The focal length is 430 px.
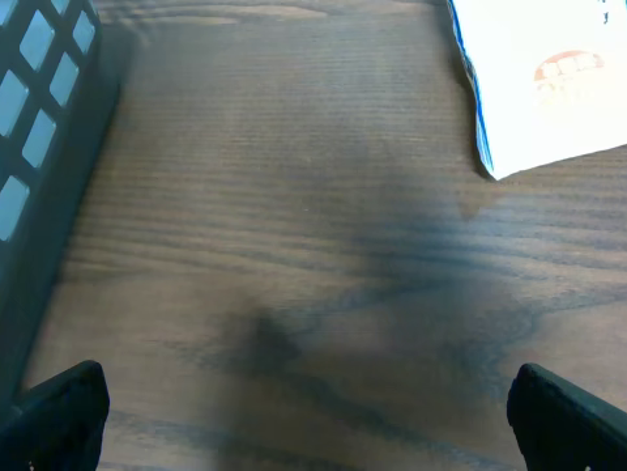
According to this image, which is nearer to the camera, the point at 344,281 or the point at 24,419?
the point at 24,419

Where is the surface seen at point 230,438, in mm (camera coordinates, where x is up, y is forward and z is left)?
(-83, 171, 34)

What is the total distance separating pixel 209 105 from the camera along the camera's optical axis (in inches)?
9.87

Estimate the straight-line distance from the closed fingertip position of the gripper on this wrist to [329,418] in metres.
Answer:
0.09

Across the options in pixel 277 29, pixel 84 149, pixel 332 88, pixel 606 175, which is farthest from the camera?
pixel 277 29

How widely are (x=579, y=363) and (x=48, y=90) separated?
0.25m

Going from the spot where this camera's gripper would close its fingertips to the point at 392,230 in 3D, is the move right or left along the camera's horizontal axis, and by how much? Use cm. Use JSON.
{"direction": "right", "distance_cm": 4.0}

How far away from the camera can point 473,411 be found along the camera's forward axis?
0.17 m

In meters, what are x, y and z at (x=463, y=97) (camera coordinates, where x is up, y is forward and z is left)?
(0.075, 0.231, -0.081)

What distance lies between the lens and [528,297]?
181 mm

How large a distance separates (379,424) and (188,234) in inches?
4.95

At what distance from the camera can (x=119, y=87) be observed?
0.871 ft

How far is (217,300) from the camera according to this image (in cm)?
19.8

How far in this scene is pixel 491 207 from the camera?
7.91 inches

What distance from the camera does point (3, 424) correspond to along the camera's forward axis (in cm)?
6.8

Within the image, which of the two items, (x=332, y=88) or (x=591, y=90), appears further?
(x=332, y=88)

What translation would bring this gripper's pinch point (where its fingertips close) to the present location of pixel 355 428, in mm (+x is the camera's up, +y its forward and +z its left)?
(-42, 72, -20)

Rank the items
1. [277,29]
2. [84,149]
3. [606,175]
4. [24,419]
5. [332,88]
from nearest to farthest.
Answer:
[24,419], [606,175], [84,149], [332,88], [277,29]

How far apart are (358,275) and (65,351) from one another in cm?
14.2

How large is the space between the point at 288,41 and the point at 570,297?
0.21 m

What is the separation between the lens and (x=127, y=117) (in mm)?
255

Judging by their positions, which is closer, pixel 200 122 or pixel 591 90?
pixel 591 90

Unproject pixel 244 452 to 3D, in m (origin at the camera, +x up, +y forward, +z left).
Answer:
(-0.087, 0.169, 0.028)

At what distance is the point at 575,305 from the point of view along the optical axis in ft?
0.58

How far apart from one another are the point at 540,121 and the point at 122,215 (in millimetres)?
212

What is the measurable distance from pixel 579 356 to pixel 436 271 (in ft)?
0.21

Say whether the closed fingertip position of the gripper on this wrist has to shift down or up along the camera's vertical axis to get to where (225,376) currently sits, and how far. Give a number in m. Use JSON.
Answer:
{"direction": "down", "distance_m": 0.027}
